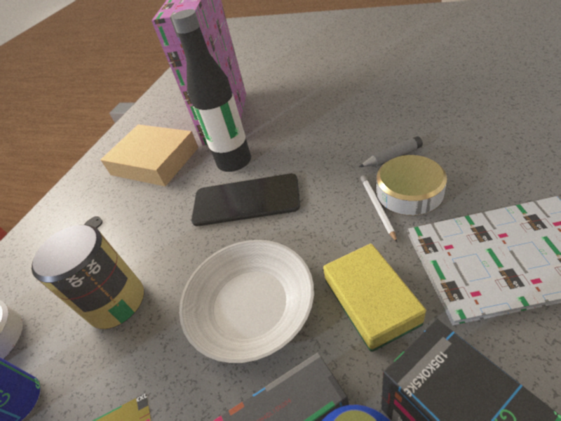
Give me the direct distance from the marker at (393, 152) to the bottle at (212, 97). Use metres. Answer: 0.268
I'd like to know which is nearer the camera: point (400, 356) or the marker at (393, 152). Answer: point (400, 356)
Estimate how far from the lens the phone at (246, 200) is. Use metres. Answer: 0.538
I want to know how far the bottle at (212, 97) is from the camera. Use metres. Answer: 0.508
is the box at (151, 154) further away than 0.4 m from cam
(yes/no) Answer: Yes.
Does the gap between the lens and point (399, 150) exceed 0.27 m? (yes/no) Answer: Yes.
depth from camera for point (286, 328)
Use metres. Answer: 0.388
